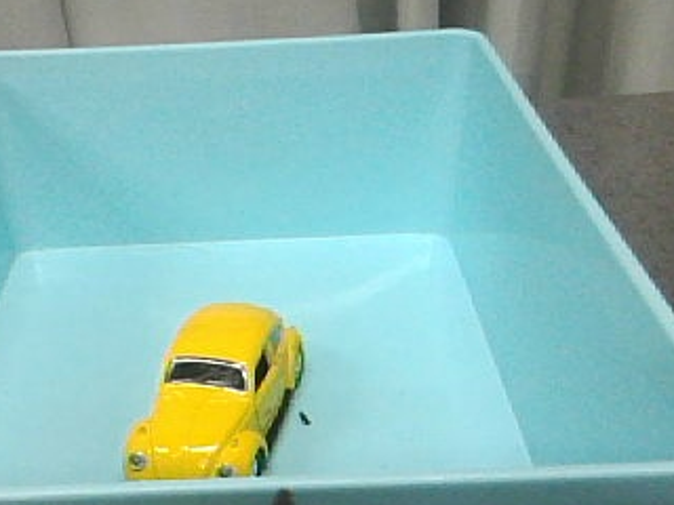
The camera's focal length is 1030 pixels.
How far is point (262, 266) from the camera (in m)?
0.500
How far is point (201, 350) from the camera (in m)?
0.369
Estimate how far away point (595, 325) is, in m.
0.303
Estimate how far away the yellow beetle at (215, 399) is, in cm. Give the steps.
Physical span ≈ 4.3 cm
Edge pixels: (162, 379), (274, 423)
Span in the image = √((274 - 162)² + (423 - 379)²) = 120 px
Distance from the camera = focal length · physical span / span in the image = 1030 · 4.3 / 120 = 36.9 cm
